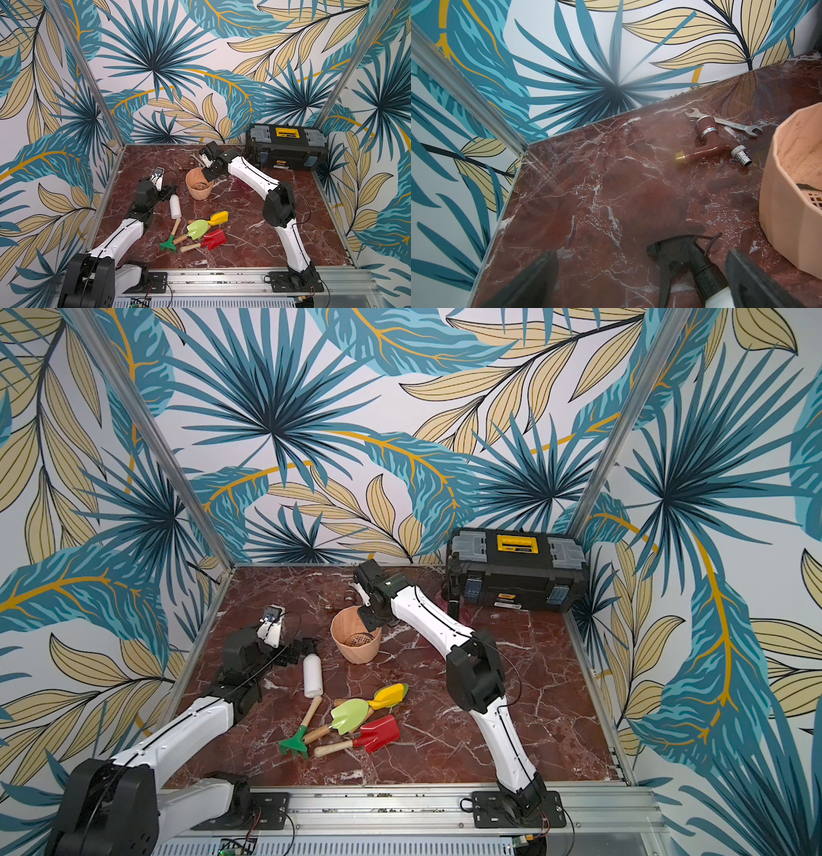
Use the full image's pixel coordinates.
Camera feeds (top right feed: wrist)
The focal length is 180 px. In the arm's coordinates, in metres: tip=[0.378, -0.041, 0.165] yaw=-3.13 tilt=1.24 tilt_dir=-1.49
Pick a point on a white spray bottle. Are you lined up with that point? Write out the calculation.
White spray bottle: at (716, 300)
Going straight down, the gripper lands at: (666, 297)
Gap right in the picture ≈ 0.048 m
Gap up in the picture ≈ -0.007 m
Picture right, in the arm's axes = (cos(yaw), sin(yaw)) = (cos(-3.13), sin(-3.13)) = (-1.000, -0.012)
Picture up, in the arm's axes = (-sin(yaw), cos(yaw)) = (0.012, -1.000)
Move = gap right · picture right + gap up · picture up = 0.048 · (-1.000, -0.012) + (-0.007) · (0.012, -1.000) = (-0.048, 0.006) m
Target = tip + move = (0.378, -0.041) + (-0.048, 0.006) = (0.330, -0.035) m
Length of the move = √((-0.048)² + 0.006²) = 0.048 m
Lined up (within 0.02 m)? 0.048 ≥ 0.02, so no
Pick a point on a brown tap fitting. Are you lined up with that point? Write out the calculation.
Brown tap fitting: at (706, 148)
Going straight down, the gripper lands at: (666, 297)
Gap right in the picture ≈ 0.089 m
Gap up in the picture ≈ 0.186 m
Picture right, in the arm's axes = (cos(yaw), sin(yaw)) = (cos(-3.13), sin(-3.13)) = (-1.000, -0.012)
Picture up, in the arm's axes = (-sin(yaw), cos(yaw)) = (0.012, -1.000)
Move = gap right · picture right + gap up · picture up = 0.089 · (-1.000, -0.012) + 0.186 · (0.012, -1.000) = (-0.087, -0.187) m
Target = tip + move = (0.378, -0.041) + (-0.087, -0.187) = (0.291, -0.228) m
Length of the move = √((-0.087)² + (-0.187)²) = 0.206 m
Lined up (within 0.02 m)? 0.206 ≥ 0.02, so no
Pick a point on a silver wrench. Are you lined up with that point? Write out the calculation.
Silver wrench: at (736, 125)
Going straight down, the gripper lands at: (666, 297)
Gap right in the picture ≈ 0.158 m
Gap up in the picture ≈ 0.242 m
Picture right, in the arm's axes = (cos(yaw), sin(yaw)) = (cos(-3.13), sin(-3.13)) = (-1.000, -0.012)
Picture up, in the arm's axes = (-sin(yaw), cos(yaw)) = (0.012, -1.000)
Move = gap right · picture right + gap up · picture up = 0.158 · (-1.000, -0.012) + 0.242 · (0.012, -1.000) = (-0.155, -0.244) m
Target = tip + move = (0.378, -0.041) + (-0.155, -0.244) = (0.223, -0.285) m
Length of the move = √((-0.155)² + (-0.244)²) = 0.289 m
Lined up (within 0.02 m)? 0.289 ≥ 0.02, so no
